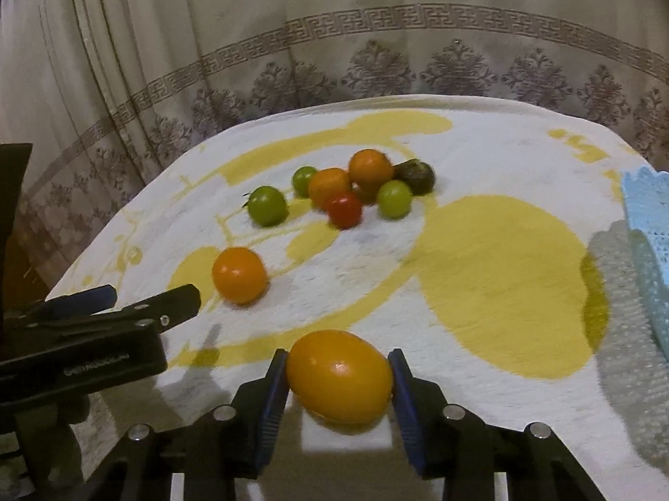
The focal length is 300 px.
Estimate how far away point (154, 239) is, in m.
0.283
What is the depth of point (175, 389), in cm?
16.0
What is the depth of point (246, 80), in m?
0.487
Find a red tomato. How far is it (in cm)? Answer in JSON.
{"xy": [343, 208], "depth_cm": 21.7}
